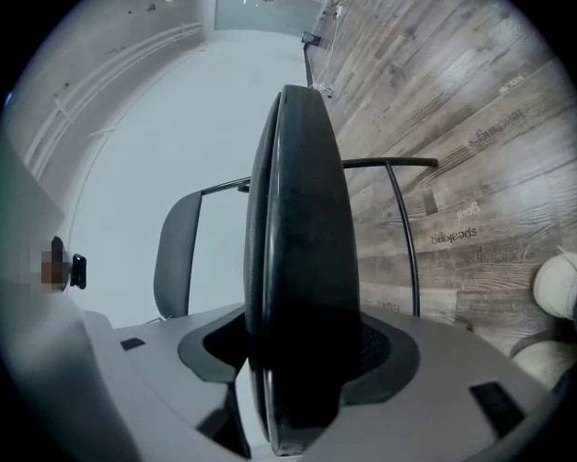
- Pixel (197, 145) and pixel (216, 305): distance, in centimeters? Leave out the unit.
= 107.3
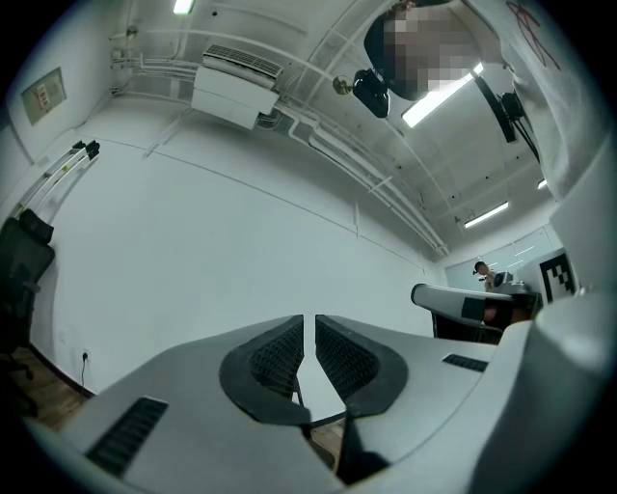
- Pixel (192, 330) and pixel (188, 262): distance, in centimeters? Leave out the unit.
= 44.4
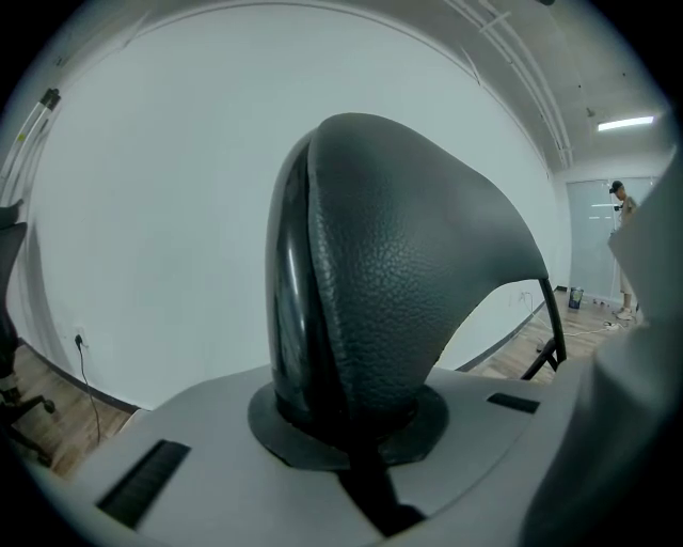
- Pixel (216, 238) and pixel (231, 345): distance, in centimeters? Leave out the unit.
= 27.2
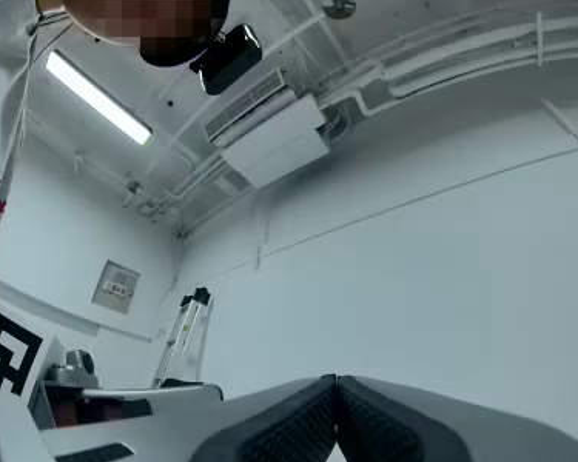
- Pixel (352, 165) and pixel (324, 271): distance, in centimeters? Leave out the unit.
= 98.9
